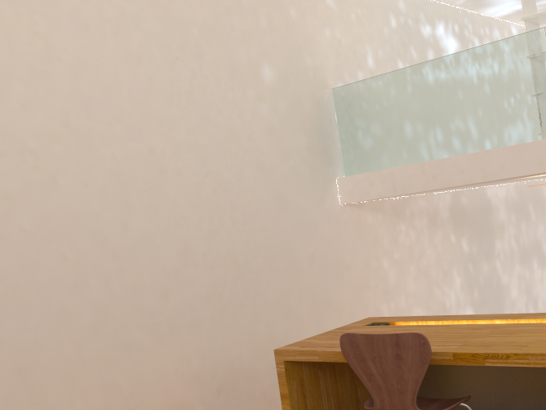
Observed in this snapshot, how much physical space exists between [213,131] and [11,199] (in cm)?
164

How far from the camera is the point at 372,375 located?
2.73m

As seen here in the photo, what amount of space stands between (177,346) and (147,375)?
29 centimetres

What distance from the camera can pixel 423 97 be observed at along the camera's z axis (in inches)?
222

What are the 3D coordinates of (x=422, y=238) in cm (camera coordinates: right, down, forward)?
(145, 32, 705)

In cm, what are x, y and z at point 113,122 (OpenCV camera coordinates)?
(-98, -51, 443)

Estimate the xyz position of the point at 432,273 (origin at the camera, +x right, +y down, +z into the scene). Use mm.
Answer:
(1562, 666, 7112)

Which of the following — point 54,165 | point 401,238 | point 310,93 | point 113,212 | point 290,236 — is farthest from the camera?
point 401,238

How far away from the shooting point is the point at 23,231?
12.8 ft

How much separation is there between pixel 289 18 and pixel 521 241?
14.8ft

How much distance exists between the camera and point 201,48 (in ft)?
16.7

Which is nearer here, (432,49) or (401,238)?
(401,238)

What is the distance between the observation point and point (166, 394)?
14.7 feet

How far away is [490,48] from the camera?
5.27 metres

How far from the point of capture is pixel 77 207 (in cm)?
416

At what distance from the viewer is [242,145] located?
17.3 feet

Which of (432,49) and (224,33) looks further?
(432,49)

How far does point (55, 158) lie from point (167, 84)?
104 cm

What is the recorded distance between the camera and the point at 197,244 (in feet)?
15.8

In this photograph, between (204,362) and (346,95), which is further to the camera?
(346,95)

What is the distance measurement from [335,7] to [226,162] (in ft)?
7.01

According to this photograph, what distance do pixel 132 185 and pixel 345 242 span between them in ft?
7.32

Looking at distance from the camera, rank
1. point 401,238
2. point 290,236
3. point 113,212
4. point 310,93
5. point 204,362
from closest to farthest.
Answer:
point 113,212
point 204,362
point 290,236
point 310,93
point 401,238
